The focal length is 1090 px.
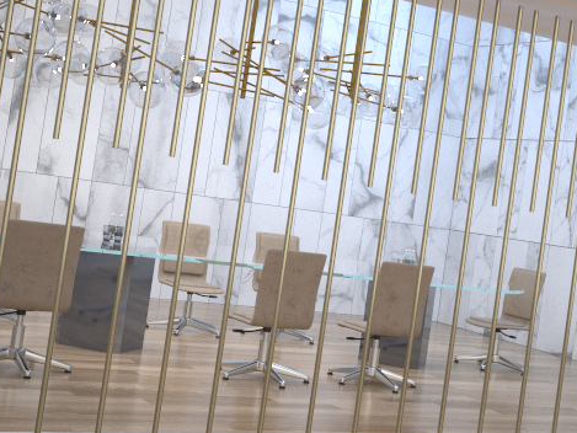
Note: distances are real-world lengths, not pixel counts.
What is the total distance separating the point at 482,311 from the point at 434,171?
909 cm

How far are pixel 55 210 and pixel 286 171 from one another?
113 inches

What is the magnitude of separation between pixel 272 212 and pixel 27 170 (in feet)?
9.91

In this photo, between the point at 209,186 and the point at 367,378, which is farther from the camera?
the point at 209,186

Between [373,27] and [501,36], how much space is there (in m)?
1.74

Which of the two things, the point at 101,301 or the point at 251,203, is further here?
the point at 251,203

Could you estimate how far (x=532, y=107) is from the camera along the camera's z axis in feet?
44.1

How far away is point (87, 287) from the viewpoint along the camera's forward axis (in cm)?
855

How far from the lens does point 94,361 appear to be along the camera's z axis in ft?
26.4

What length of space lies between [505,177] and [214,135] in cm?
374

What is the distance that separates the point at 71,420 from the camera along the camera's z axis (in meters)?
6.09

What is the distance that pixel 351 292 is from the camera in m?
14.0

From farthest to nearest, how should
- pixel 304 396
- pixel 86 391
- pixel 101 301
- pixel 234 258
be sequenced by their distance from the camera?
pixel 101 301 > pixel 304 396 > pixel 86 391 > pixel 234 258

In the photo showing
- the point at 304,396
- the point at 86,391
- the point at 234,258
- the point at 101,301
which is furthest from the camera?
the point at 101,301

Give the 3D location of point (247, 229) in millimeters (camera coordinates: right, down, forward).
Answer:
(-486, 153, 13248)

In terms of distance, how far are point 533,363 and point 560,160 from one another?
2.71m

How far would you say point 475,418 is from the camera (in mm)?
7765

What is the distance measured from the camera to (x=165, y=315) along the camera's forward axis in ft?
37.1

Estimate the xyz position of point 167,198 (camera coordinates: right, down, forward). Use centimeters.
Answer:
(-139, -21, 1273)

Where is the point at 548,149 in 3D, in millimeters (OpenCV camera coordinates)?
(3154, -813, 13093)

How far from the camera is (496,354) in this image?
10.7m

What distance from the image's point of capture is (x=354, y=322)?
870 centimetres

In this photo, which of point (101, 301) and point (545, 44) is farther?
point (545, 44)
